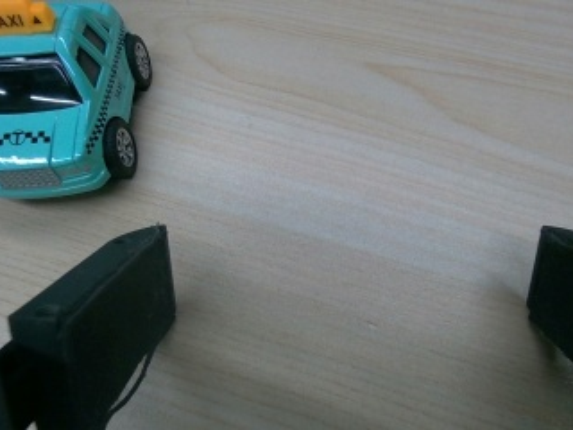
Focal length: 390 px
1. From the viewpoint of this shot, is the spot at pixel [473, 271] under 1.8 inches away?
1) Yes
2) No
2) No
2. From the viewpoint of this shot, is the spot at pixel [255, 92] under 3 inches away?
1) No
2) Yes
1) No
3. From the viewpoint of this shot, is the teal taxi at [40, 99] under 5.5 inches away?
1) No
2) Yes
2) Yes
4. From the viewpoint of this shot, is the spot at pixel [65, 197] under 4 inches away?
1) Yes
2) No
2) No
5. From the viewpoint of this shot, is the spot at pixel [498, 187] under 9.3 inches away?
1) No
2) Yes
2) Yes
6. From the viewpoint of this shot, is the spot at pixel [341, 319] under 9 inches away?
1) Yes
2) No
1) Yes
